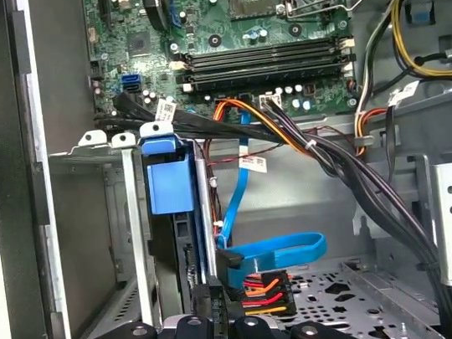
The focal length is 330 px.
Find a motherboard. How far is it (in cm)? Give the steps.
Location: (191, 38)
Edge pixels: (88, 42), (352, 42)
Size in pixels = 352 − 88 = 264 px
Real size ≈ 24.0 cm
Depth = focal length × real size / size in pixels = 330 × 24.0 / 264 = 30.0 cm
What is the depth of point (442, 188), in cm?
16.2
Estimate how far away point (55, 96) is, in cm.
20.0
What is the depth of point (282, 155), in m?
0.326
